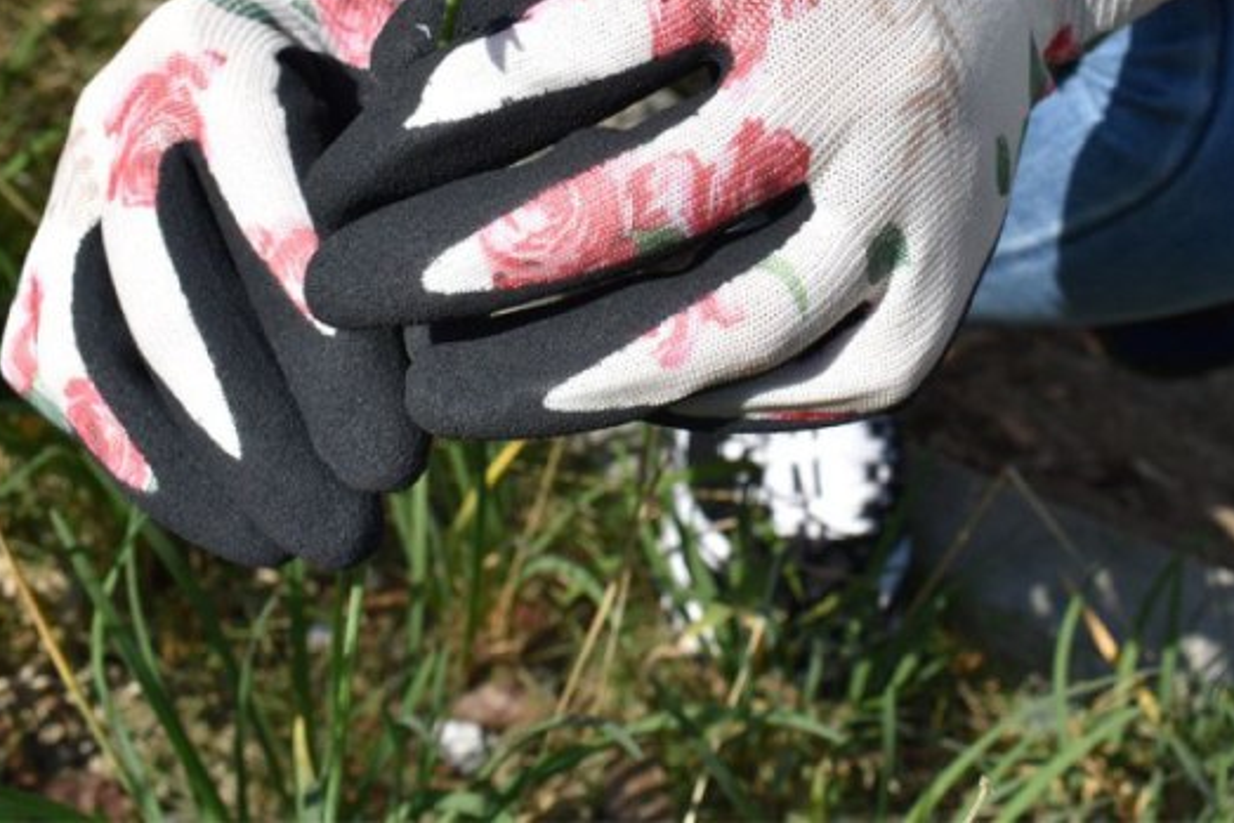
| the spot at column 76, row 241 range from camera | 63.4 centimeters |
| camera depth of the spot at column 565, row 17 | 57.1 centimeters |
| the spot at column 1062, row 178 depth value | 82.3 centimeters |
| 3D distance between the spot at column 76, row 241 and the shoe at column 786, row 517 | 28.2 centimeters |
